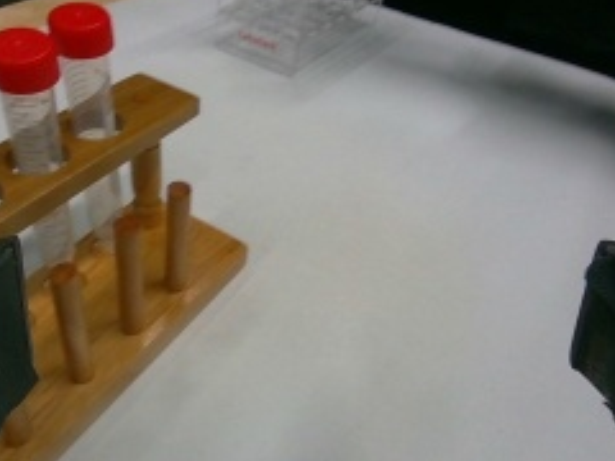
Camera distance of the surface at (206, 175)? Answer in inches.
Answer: 13.4 inches.
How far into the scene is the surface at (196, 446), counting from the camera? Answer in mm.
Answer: 212 millimetres.
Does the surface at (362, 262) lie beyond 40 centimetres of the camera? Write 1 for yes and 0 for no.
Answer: 0
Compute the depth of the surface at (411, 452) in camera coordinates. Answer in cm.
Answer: 22.7 centimetres.
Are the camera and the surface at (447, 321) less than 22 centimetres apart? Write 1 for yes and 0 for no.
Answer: 0
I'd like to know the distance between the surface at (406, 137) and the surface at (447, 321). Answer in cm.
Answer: 17.1 centimetres.
